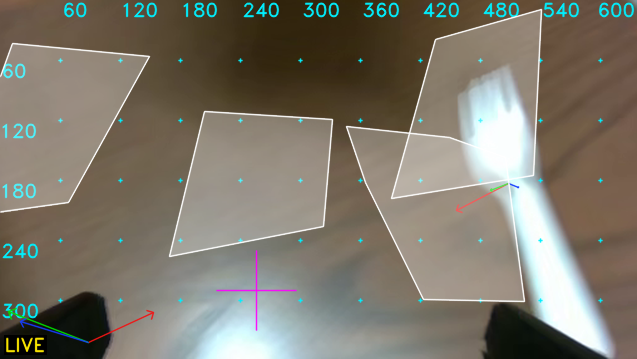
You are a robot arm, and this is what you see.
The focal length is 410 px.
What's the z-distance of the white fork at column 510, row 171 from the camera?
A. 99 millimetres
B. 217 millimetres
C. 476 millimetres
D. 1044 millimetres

B

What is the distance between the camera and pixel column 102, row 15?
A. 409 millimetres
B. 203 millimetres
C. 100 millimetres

B

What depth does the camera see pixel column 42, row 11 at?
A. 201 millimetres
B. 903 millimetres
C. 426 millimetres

A

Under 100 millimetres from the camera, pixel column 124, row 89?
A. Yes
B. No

B

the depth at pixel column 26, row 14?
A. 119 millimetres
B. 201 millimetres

B

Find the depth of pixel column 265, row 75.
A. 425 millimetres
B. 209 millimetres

B

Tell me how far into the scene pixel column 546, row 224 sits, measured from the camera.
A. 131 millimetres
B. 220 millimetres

B

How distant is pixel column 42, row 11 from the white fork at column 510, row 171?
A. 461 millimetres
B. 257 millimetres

B

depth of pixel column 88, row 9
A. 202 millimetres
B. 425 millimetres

A

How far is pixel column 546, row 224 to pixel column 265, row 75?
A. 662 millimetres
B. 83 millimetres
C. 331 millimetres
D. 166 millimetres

D

